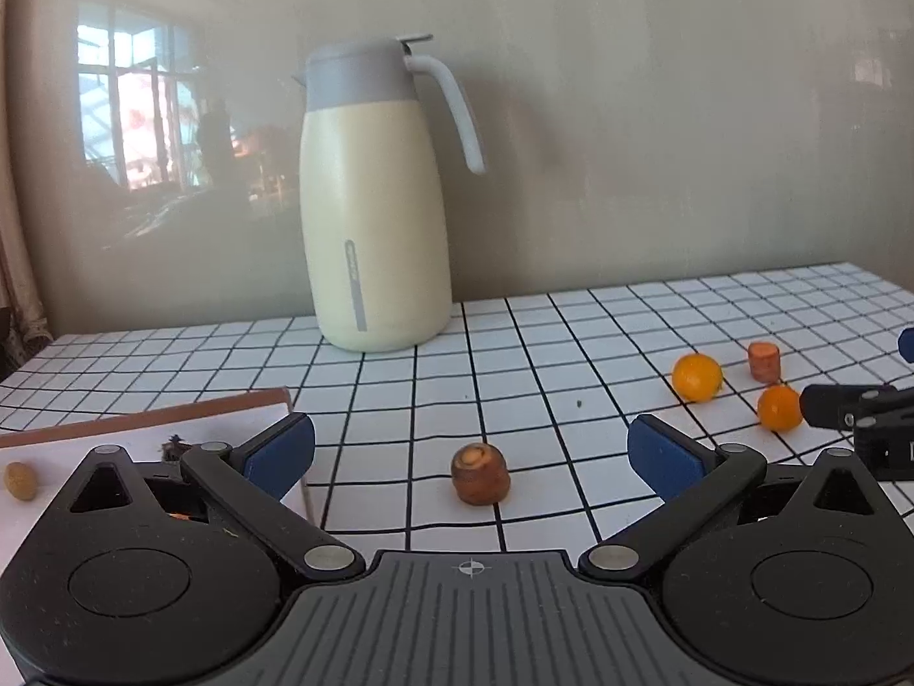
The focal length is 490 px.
[request] Looking at the picture, what's the actual width of the brown carrot stub?
A. 4.9 cm
B. 3.0 cm
C. 8.0 cm
[reply] B.
[request] How far is it from the brown carrot stub at (479, 473) over to the cream jug at (375, 217)?
A. 10.7 cm
B. 4.9 cm
C. 23.1 cm
[reply] C.
[request] From the camera, how far is the brown carrot stub?
A. 79.0 cm
B. 144.3 cm
C. 43.3 cm
D. 23.7 cm
[reply] D.
